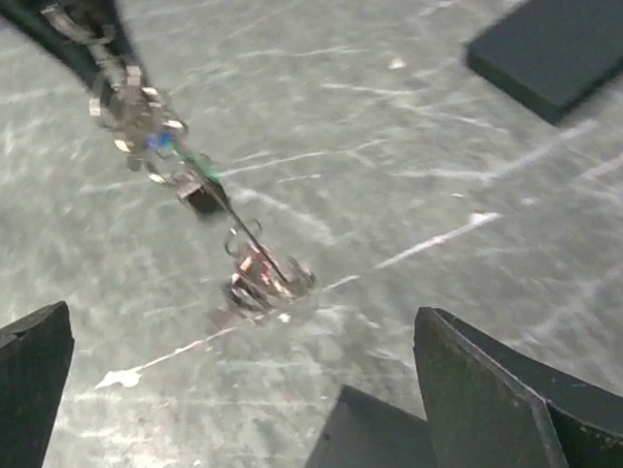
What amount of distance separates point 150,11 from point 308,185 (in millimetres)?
323

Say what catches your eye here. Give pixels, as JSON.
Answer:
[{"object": "keys", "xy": [178, 164]}]

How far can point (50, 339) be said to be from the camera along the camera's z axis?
0.427ft

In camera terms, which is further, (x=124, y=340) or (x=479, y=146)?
(x=479, y=146)

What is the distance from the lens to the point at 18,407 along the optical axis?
111 mm

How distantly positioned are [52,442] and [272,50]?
0.41 meters

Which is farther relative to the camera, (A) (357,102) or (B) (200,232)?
(A) (357,102)

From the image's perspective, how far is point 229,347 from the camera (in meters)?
0.44

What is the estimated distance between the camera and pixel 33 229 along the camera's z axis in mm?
540

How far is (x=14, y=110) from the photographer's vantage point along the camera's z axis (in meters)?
0.63

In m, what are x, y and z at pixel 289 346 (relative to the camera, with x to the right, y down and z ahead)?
(-0.017, 0.081, 0.434)

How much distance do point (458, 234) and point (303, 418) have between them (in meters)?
0.18

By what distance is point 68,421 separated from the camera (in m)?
0.44

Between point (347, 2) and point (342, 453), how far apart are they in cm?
44.0

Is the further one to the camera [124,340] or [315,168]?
[315,168]

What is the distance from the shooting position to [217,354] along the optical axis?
44.1 cm

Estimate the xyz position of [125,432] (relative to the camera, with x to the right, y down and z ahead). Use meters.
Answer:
(-0.135, 0.144, 0.423)

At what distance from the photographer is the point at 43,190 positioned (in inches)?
22.17
